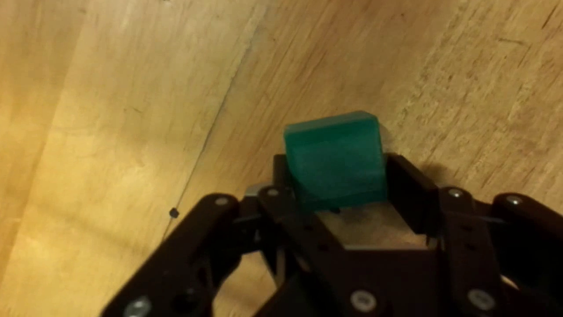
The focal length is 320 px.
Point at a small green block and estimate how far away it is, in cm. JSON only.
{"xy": [335, 160], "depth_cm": 14.3}
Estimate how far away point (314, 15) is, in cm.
16.0
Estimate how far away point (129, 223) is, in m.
0.188
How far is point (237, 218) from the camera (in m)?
0.113
